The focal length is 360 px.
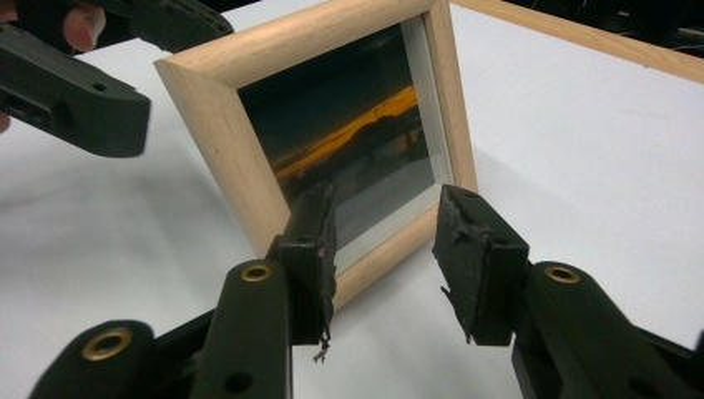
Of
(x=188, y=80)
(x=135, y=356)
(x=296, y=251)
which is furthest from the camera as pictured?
(x=188, y=80)

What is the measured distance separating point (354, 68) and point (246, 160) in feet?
0.193

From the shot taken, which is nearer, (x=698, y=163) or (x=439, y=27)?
(x=439, y=27)

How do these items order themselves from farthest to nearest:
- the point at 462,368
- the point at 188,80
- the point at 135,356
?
the point at 462,368, the point at 188,80, the point at 135,356

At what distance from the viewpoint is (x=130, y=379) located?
0.049m

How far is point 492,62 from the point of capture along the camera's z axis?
332 millimetres

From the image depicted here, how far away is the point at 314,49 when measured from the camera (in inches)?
5.14

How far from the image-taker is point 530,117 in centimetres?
27.4

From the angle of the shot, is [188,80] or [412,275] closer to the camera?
[188,80]

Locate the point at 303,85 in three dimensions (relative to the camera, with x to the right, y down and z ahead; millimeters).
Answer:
(-18, -43, 136)

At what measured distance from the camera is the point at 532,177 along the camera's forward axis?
231 millimetres

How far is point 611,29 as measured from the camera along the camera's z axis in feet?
5.280

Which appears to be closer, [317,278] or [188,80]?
[317,278]

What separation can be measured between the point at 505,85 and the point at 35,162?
0.374 meters

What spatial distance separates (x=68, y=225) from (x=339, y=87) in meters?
0.198

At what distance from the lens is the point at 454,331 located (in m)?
0.167

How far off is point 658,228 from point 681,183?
0.153ft

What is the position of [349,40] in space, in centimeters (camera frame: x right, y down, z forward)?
(-0.1, -6.1, 13.9)

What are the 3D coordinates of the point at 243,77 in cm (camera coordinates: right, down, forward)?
(-3.0, -3.4, 10.0)

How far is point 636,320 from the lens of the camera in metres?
0.166

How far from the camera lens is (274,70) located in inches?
4.61

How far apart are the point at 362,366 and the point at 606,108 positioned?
266 millimetres
